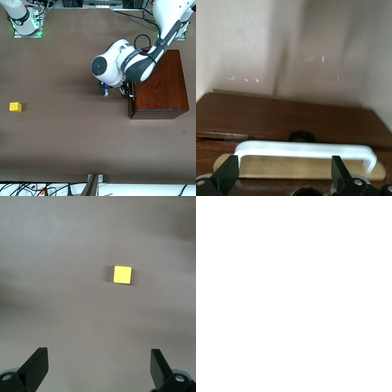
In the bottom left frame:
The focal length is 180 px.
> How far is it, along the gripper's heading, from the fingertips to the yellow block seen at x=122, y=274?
Approx. 0.379 m.
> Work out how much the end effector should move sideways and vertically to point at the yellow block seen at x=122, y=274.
About 0.046 m right and 0.062 m up.
